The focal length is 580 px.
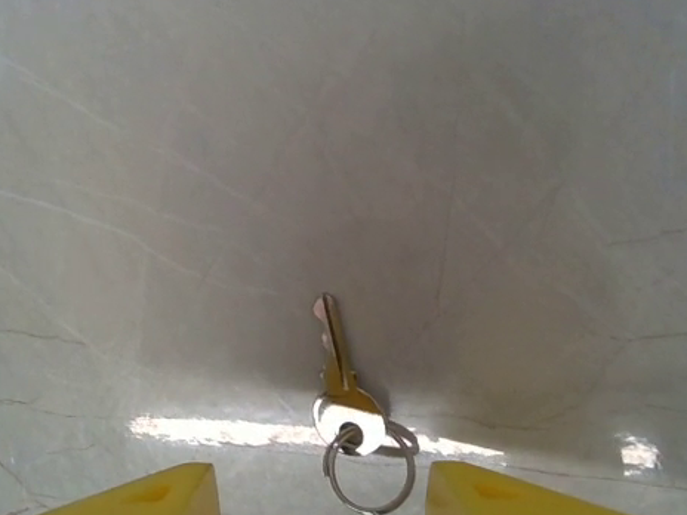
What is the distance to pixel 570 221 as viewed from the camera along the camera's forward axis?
9.2 cm

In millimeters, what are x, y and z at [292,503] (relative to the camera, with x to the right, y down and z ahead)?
(-10, 49, 115)

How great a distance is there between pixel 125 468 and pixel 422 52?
4.01 inches

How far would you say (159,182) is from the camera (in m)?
0.10

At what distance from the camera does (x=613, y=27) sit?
8.4 centimetres

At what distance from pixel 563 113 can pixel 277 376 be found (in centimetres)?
6.6

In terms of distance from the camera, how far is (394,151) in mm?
94

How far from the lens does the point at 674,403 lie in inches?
3.75

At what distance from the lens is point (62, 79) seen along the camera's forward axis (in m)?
0.10

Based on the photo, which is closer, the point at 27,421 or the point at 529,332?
the point at 529,332

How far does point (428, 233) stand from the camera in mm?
96

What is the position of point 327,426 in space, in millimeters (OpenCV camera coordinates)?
(-3, 31, 107)

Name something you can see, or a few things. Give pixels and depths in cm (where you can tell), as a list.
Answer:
- small wire ring (370, 478)
- pale marbled table (541, 138): 9.0 cm

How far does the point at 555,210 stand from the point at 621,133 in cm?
1.4

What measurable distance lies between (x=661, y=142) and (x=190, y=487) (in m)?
0.08

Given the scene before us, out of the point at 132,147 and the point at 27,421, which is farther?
the point at 27,421

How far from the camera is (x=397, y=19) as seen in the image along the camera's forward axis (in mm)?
90
